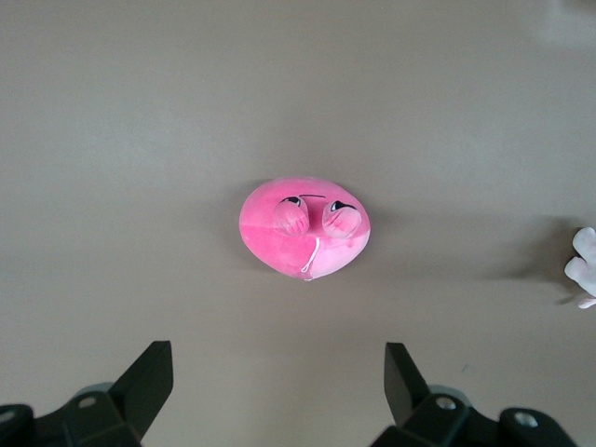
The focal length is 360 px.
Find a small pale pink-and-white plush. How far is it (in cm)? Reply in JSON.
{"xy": [580, 269], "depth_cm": 61.4}
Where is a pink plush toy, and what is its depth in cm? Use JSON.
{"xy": [304, 225], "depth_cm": 42.0}
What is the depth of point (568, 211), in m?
0.631
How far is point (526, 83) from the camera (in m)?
0.595
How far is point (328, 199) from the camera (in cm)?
47.9
